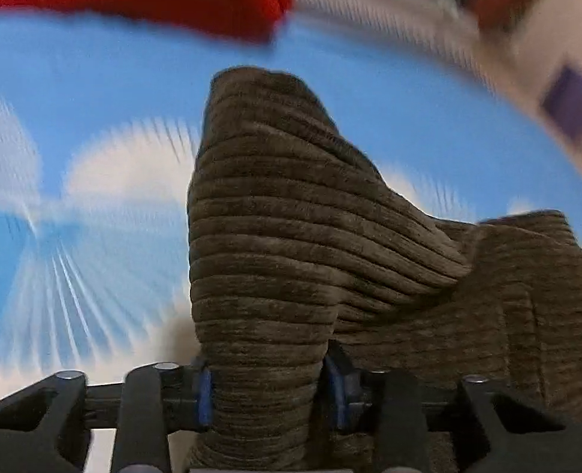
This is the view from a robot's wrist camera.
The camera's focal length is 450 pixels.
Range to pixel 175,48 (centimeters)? 64.3 centimeters
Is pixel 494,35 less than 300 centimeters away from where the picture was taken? Yes
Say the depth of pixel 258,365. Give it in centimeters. 12.9 centimeters
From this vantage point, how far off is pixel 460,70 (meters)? 1.216 meters
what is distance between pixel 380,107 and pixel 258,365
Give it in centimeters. 71.3 centimeters
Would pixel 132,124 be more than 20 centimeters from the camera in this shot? Yes
